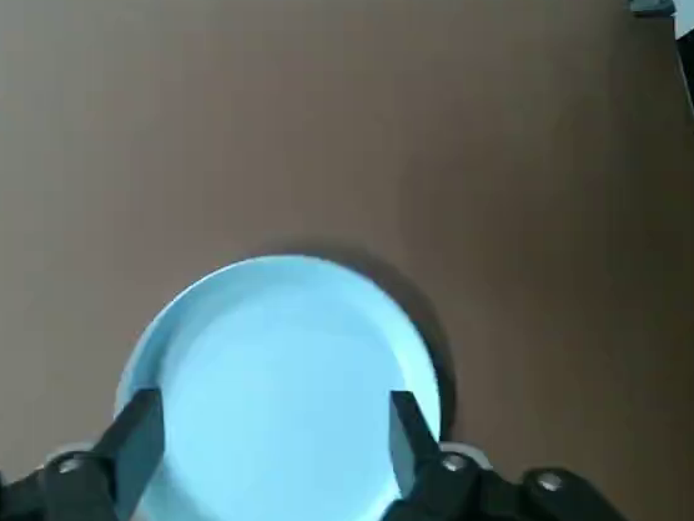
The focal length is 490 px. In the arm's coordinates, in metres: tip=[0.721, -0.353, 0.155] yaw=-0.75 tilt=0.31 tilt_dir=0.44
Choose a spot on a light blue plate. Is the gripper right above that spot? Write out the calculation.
Light blue plate: at (291, 381)
Spot straight below the gripper: (264, 362)
Gap right in the image ≈ 0.016 m
Gap up in the image ≈ -0.011 m
Image right, in the arm's axes = (cos(yaw), sin(yaw)) = (cos(-0.75), sin(-0.75)) = (0.732, -0.682)
Image up, in the arm's axes = (-sin(yaw), cos(yaw)) = (0.682, 0.732)
Move = gap right × image right + gap up × image up = 0.016 × (0.732, -0.682) + (-0.011) × (0.682, 0.732) = (0.004, -0.019) m
Goal = tip + move = (0.721, -0.353) + (0.004, -0.019) = (0.725, -0.372) m
Length of the move = √(0.004² + (-0.019)²) = 0.019 m
Lined up (within 0.02 m)? 0.019 < 0.02, so yes
